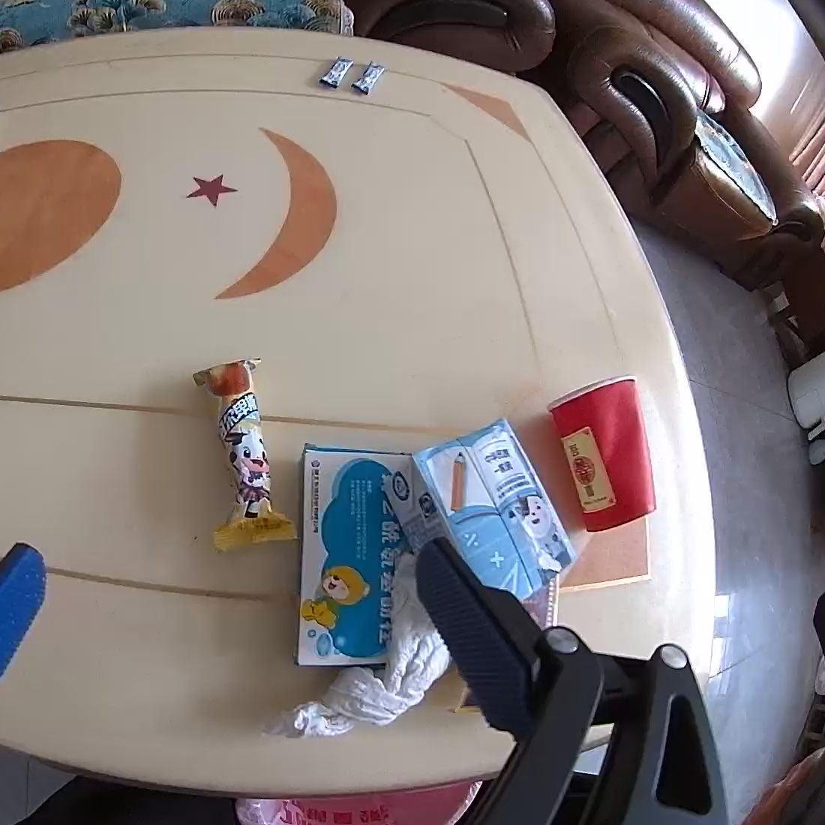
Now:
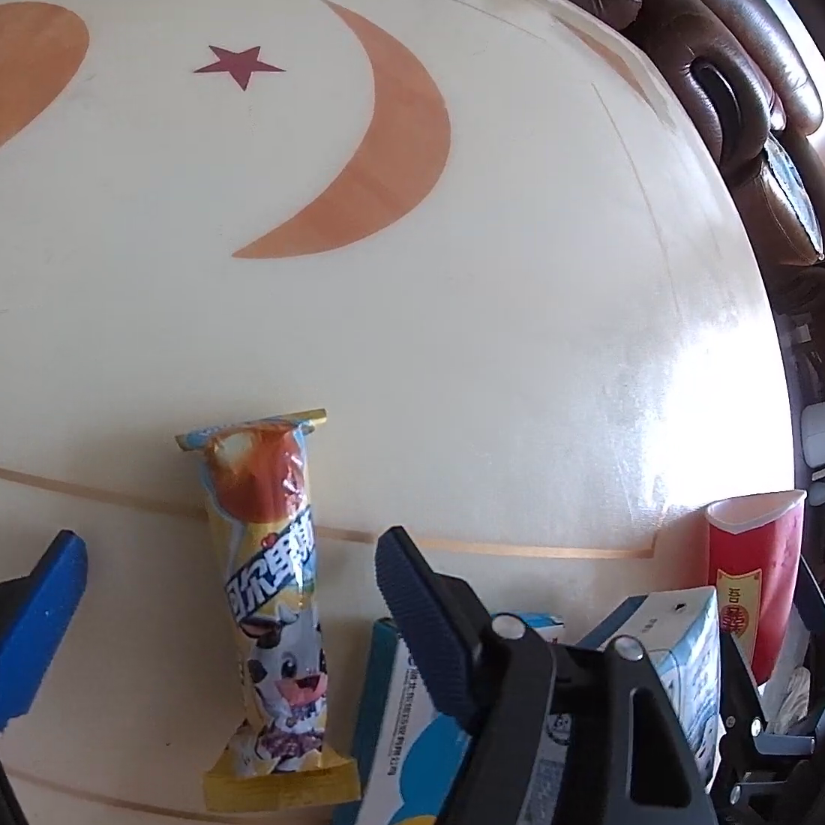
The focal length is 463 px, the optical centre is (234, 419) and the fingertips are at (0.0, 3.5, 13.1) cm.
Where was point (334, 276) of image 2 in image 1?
[266, 302]
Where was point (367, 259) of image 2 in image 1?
[285, 292]
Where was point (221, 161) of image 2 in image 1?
[205, 250]
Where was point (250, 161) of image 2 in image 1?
[220, 249]
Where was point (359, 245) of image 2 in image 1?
[279, 286]
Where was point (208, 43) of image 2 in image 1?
[192, 176]
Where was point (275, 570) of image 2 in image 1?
[237, 412]
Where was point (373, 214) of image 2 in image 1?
[286, 269]
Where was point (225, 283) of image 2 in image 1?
[212, 311]
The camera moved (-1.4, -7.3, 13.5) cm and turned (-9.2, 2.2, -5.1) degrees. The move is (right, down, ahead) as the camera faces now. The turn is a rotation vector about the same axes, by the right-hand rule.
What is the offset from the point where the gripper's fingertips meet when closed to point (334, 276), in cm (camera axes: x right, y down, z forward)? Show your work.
Same point in image 1: (266, 302)
Lens distortion: small
Without the rotation = (266, 302) rotated by (9.2, -2.2, 5.1) degrees = (264, 222)
Disparity in x = 264 - 334 = -70 px
Pixels from centre = 264 - 234 = 30 px
Depth = (focal length * move right - pixels from centre * move ahead) / disparity = (463 * (-1.4) - 30 * 13.5) / (-70) = (-648.2 - 405) / (-70) = -1053.2 / (-70) = 15.0 cm
Right of the camera ≈ 3.4 cm
Down from the camera ≈ -4.9 cm
From the fingertips = (right, down, depth) - fingertips = (3.4, -4.9, 15.0) - (0.0, 3.5, 13.1) = (3.4, -8.4, 1.9) cm
Between the fingers? no
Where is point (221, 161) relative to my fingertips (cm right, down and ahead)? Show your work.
Same point in image 1: (205, 250)
Lens distortion: significant, but it mostly cancels in the depth
Without the rotation = (205, 250) rotated by (9.2, -2.2, 5.1) degrees = (204, 156)
Disparity in x = 204 - 221 = -17 px
Pixels from centre = 204 - 234 = -30 px
Depth = (focal length * move right - pixels from centre * move ahead) / disparity = (463 * (-1.4) - (-30) * 13.5) / (-17) = (-648.2 - (-405)) / (-17) = -243.2 / (-17) = 14.3 cm
Right of the camera ≈ -0.4 cm
Down from the camera ≈ -8.9 cm
From the fingertips = (right, down, depth) - fingertips = (-0.4, -8.9, 14.3) - (0.0, 3.5, 13.1) = (-0.4, -12.4, 1.2) cm
Between the fingers? no
